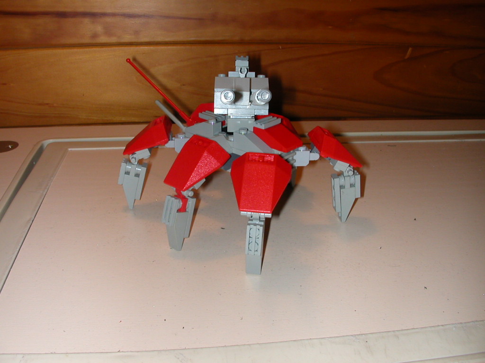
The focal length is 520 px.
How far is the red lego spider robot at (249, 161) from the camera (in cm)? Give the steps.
Edges: (120, 168), (361, 167)
True span: about 14.5 cm
Span in pixels = sqrt((361 - 120)^2 + (168 - 167)^2) = 241 px
Depth = focal length * true span / span in pixels = 520 * 14.5 / 241 = 31.3 cm
